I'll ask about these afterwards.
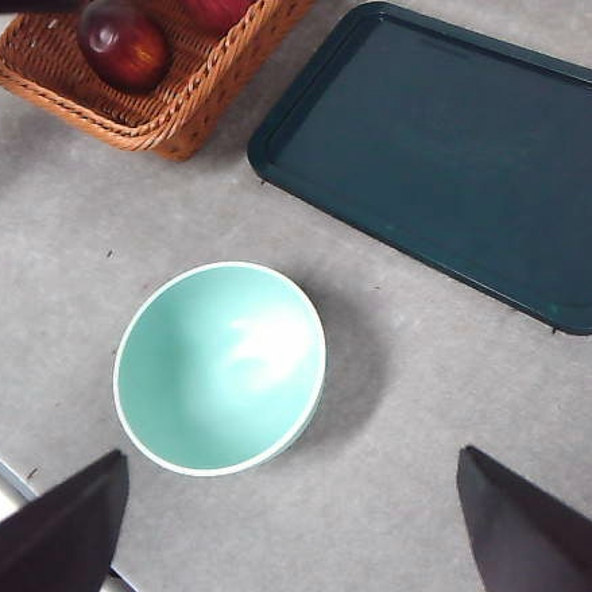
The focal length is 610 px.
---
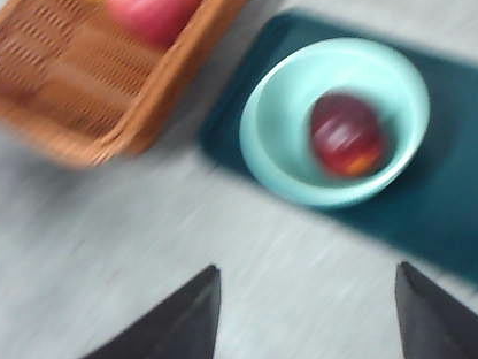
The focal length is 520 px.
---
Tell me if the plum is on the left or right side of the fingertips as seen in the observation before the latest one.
left

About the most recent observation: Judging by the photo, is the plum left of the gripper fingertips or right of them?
right

